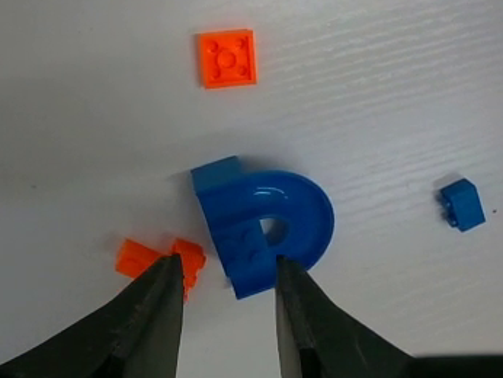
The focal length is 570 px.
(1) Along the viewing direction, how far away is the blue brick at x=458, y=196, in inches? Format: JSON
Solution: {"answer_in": 7.8}
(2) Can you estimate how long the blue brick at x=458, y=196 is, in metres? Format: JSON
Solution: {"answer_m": 0.017}
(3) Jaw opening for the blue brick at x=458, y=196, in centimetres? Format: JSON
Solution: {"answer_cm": 1.2}
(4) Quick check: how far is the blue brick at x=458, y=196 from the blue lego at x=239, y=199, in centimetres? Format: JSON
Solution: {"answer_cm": 8.0}
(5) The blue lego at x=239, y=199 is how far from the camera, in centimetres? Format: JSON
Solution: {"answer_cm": 17.5}
